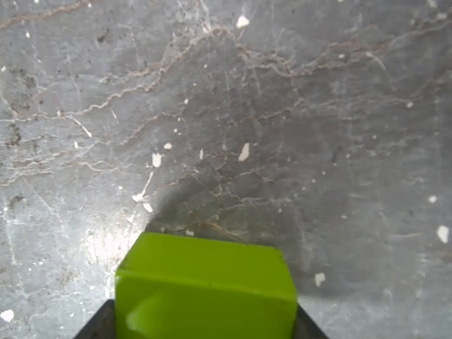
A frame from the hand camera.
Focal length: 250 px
> Say how the jaws should travel, in their own frame, to arrive at the green brick.
0 mm to the right; 15 mm up; 7 mm back
